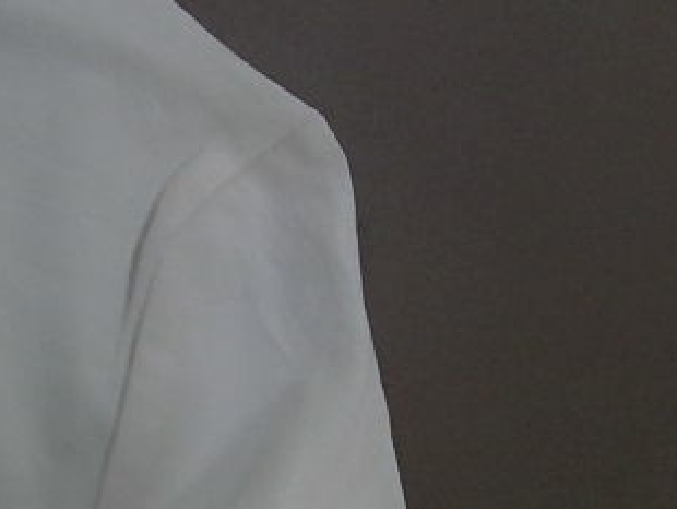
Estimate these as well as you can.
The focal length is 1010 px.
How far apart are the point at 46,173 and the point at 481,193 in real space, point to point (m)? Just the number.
0.129
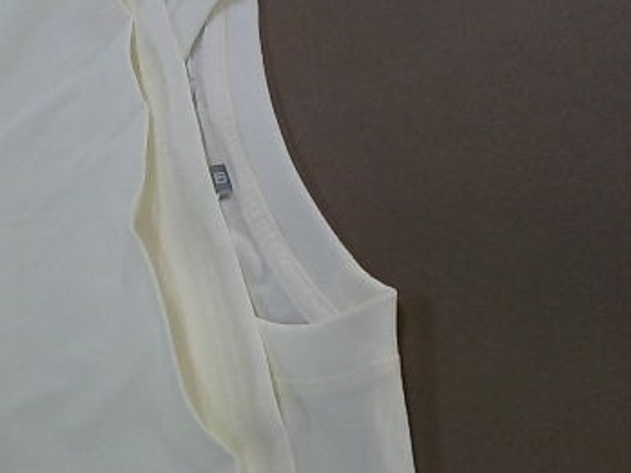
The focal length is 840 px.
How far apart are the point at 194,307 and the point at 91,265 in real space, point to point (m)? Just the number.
0.063
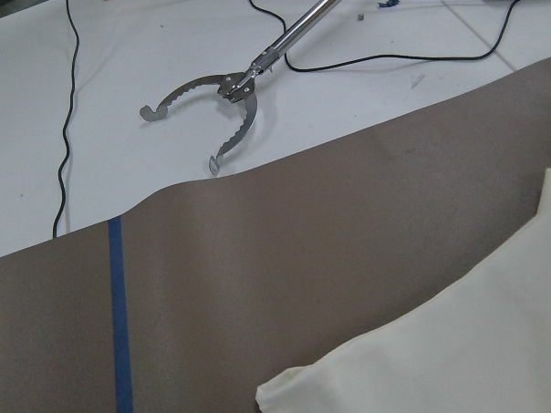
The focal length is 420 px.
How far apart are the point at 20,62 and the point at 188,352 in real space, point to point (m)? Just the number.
0.666
